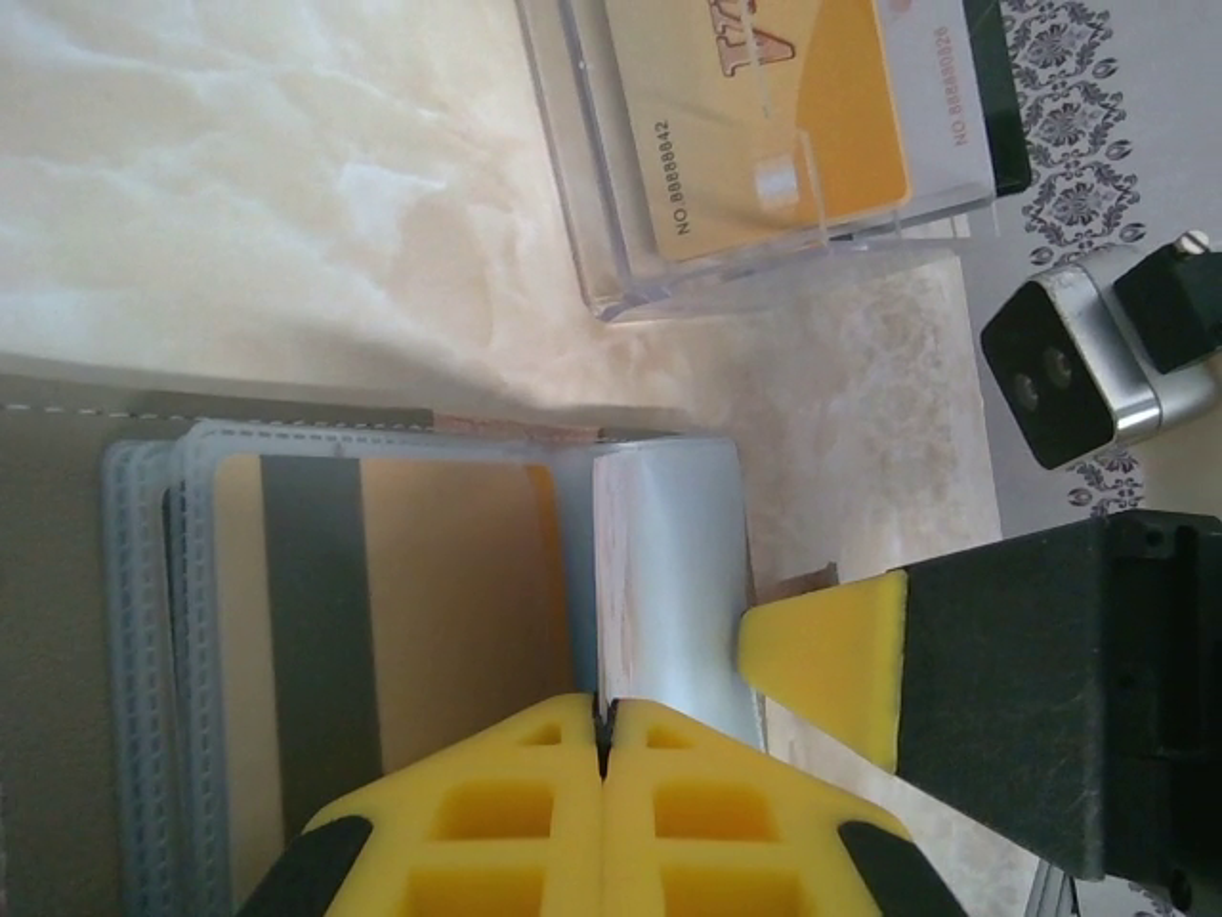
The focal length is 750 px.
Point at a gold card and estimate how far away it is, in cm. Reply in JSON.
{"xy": [766, 138], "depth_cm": 16.0}
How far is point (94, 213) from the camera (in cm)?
8.4
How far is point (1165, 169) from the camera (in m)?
0.50
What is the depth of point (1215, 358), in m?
0.15
